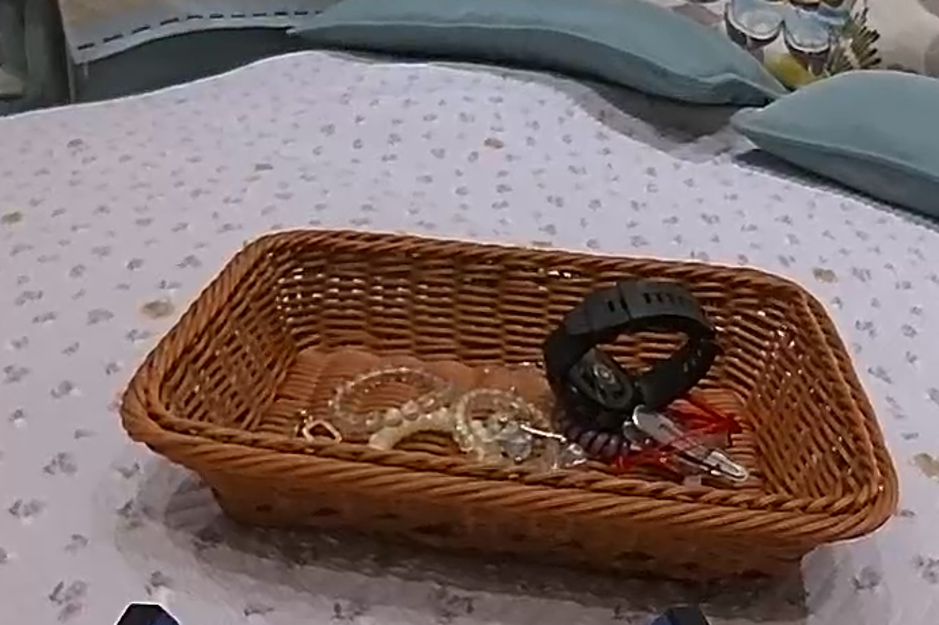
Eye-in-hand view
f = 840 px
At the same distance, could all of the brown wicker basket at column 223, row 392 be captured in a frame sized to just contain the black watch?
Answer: no
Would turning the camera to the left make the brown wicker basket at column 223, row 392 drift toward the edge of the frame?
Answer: no
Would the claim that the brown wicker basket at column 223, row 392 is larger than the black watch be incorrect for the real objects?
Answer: no
